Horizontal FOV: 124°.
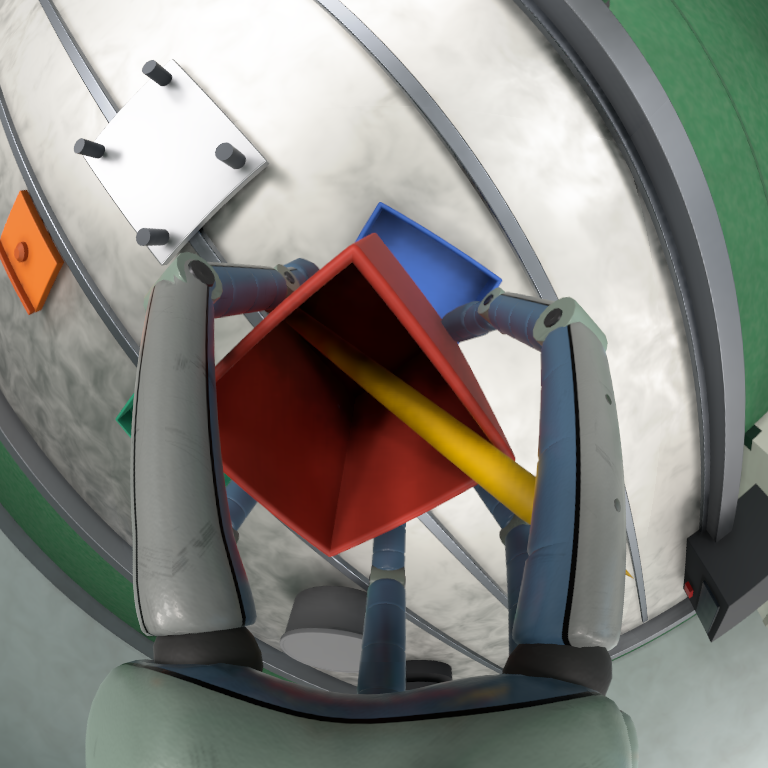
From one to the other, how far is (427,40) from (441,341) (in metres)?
0.318

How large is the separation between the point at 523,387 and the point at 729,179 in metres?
1.597

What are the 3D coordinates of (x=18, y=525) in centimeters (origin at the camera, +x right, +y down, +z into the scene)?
(-397.5, 153.9, 213.2)

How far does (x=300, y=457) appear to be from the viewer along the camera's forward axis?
124 millimetres

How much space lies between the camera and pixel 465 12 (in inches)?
7.49

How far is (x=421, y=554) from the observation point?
463mm

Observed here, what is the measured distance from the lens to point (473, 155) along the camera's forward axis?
24.7 centimetres

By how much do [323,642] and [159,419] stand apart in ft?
1.843

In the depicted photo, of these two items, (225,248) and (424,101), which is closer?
(424,101)

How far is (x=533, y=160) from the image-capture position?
0.832 ft

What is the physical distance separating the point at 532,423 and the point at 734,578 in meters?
0.540

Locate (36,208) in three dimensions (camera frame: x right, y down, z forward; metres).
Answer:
(-0.466, -0.235, 0.266)

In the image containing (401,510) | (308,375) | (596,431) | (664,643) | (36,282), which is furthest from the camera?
(664,643)

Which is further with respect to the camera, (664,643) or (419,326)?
(664,643)

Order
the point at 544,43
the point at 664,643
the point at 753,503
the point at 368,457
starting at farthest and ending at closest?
the point at 664,643 → the point at 753,503 → the point at 544,43 → the point at 368,457

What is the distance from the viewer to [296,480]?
114 millimetres

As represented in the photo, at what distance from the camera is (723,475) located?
33.8 cm

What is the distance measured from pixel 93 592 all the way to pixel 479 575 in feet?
14.180

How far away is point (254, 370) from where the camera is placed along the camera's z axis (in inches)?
5.12

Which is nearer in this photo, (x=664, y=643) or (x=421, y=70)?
(x=421, y=70)

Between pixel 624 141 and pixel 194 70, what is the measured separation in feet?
1.390

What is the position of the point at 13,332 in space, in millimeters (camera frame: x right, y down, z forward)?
(-601, -84, 343)

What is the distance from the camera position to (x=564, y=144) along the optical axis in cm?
24.3
